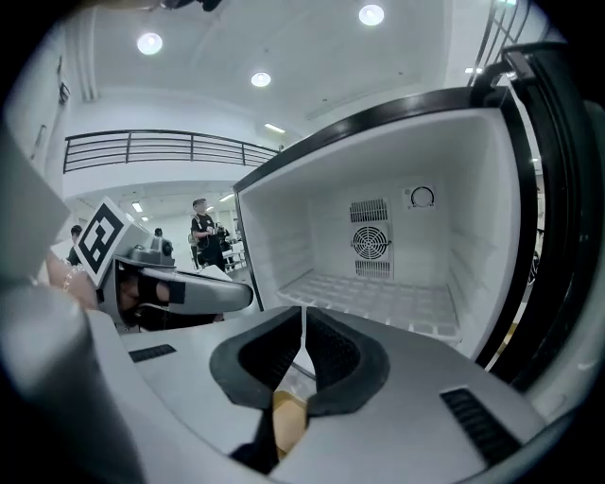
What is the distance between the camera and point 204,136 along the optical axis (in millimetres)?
2727

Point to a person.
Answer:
[204,236]

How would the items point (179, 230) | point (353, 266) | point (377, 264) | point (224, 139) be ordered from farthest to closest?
point (179, 230) > point (224, 139) > point (353, 266) > point (377, 264)

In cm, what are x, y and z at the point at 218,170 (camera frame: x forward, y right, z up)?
(318.2, -216.0, 177.0)

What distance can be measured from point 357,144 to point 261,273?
0.962ft

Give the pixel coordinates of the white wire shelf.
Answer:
[378, 293]

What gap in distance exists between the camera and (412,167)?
0.646 feet

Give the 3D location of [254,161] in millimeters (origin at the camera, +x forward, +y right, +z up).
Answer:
(3987, -1481, 2411)

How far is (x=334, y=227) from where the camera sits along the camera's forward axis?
0.39 m

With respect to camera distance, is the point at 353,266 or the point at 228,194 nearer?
the point at 353,266

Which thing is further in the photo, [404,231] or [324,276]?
[324,276]

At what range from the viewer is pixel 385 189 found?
0.28 metres

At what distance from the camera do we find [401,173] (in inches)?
9.08

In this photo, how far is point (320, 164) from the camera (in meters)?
0.16

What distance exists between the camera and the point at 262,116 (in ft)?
12.37

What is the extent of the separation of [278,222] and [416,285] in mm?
359

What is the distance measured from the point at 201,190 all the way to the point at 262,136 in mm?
2628

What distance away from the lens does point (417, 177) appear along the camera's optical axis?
228 mm

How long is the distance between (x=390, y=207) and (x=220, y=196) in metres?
5.31
